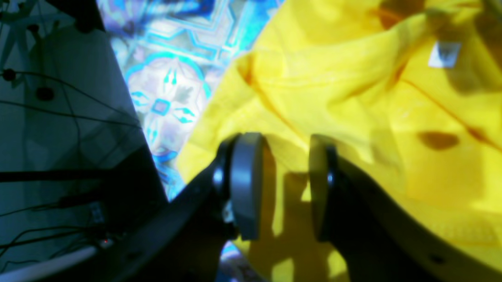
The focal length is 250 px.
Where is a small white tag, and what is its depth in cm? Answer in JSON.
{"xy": [443, 54], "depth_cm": 13.5}
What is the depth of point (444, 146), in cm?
14.1
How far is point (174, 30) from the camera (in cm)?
19.0
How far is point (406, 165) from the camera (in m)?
0.134
